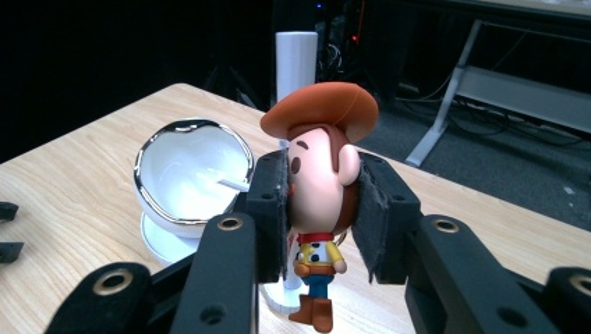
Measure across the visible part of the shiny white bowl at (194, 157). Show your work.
Real size ≈ 12.5 cm
Edge pixels: (153, 221), (224, 127)
Size in pixels = √((224 - 153)² + (221 - 127)²) = 118 px
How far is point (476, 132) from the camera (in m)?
1.650
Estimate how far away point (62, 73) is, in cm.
96.4
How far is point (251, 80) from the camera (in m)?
1.663
